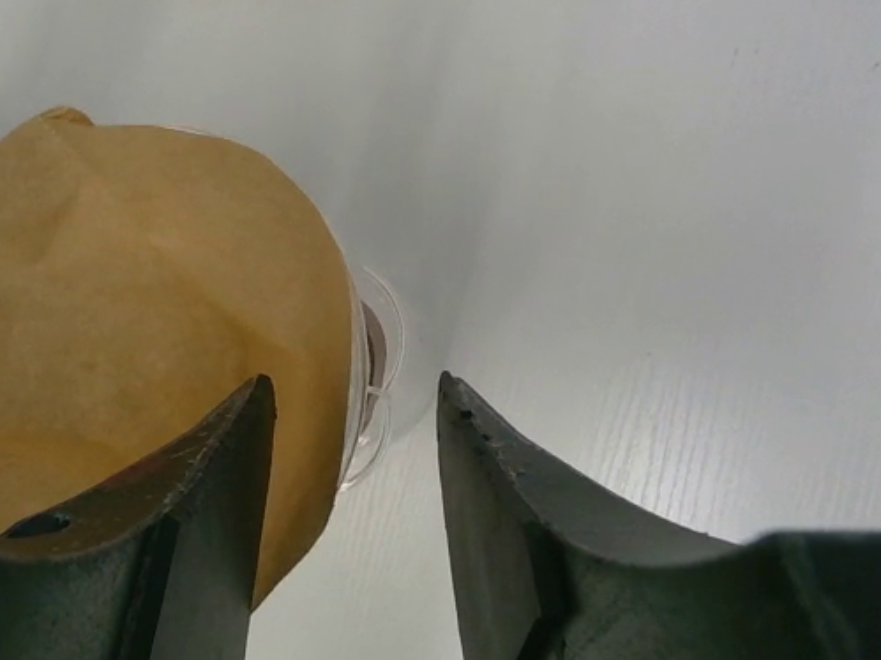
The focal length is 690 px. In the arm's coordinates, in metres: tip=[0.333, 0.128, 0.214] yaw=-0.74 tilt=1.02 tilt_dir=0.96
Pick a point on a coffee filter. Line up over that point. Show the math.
Coffee filter: pixel (108, 311)
Where the gripper would land: (355, 392)
Error right in the image ~ -0.056 m
Error up in the image ~ 0.018 m
Image right, in the arm's axes = (cos(yaw), sin(yaw)) = (cos(-0.74), sin(-0.74)) = (0.738, -0.674)
Image up, in the arm's axes = (-sin(yaw), cos(yaw)) = (0.674, 0.738)
Move = error right * image right + error up * image up = -0.056 * (0.738, -0.674) + 0.018 * (0.674, 0.738) = (-0.029, 0.051) m
Target = tip + move = (0.333, 0.128) + (-0.029, 0.051) = (0.304, 0.179) m
Distance to move = sqrt((-0.029)**2 + 0.051**2) = 0.059 m
Lined up before moving (within 0.02 m)? 0.059 >= 0.02, so no
